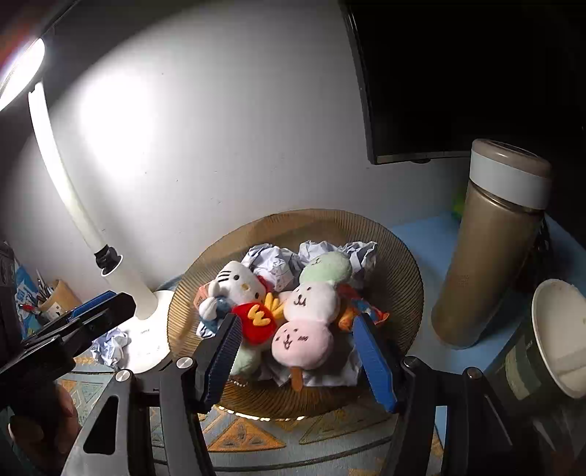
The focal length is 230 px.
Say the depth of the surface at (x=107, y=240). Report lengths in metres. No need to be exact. 0.28 m
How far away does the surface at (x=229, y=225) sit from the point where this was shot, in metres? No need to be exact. 0.32 m
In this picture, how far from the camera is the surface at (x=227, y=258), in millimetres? 316 mm
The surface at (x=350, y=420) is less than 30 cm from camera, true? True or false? True
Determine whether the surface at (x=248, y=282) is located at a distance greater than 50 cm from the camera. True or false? False
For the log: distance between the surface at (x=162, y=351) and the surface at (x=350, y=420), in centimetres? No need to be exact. 24 cm
